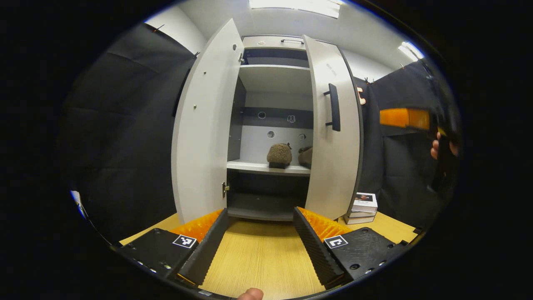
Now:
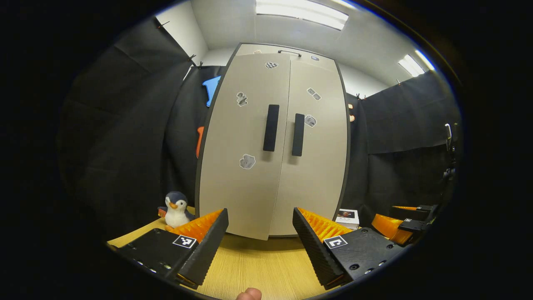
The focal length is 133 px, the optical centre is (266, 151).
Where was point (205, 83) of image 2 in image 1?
hidden
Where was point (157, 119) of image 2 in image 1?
[172, 116]
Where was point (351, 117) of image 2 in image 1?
[362, 100]
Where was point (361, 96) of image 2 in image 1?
[370, 80]
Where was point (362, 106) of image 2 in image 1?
[372, 90]
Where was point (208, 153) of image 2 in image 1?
moved
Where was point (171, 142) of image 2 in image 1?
hidden
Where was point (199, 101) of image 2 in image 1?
hidden
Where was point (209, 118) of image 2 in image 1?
moved
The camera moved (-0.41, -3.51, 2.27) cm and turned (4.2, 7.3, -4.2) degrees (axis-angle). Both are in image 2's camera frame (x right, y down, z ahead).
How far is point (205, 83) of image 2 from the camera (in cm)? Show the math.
Same point in image 1: hidden, so can't triangulate
Estimated depth: about 84.7 cm
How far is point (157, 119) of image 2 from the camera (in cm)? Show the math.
Same point in image 1: (172, 116)
Lens distortion: too large to triangulate
Estimated depth: about 61.2 cm
